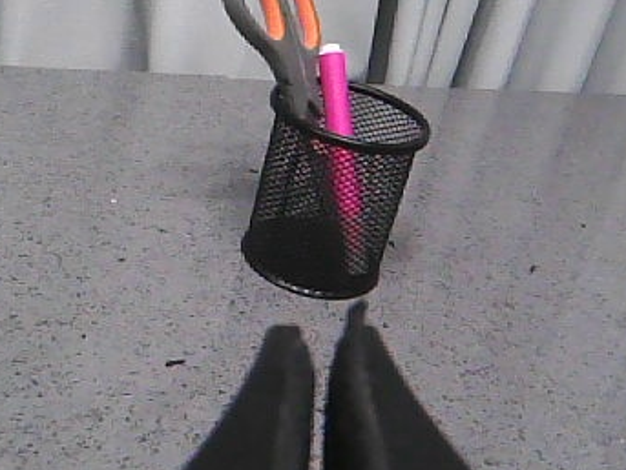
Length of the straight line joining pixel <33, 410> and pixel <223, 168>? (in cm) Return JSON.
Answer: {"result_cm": 25.8}
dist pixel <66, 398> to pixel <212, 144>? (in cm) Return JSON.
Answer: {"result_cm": 27.7}
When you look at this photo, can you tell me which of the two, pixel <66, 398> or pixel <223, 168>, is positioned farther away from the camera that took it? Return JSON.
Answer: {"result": "pixel <223, 168>"}
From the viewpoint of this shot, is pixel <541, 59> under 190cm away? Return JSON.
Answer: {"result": true}
